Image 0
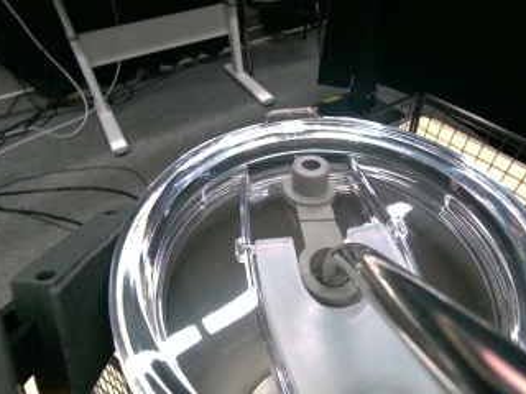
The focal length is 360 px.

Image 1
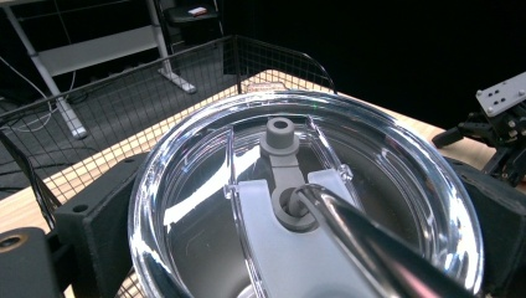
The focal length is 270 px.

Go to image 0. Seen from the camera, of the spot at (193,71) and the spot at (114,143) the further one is the spot at (193,71).
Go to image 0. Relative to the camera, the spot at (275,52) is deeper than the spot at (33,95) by 0.31 m.
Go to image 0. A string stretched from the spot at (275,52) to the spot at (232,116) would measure 0.74 m.
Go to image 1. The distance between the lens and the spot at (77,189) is 0.41 m.
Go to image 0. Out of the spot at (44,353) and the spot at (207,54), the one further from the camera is the spot at (207,54).
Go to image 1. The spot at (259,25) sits 1.37 m from the camera.
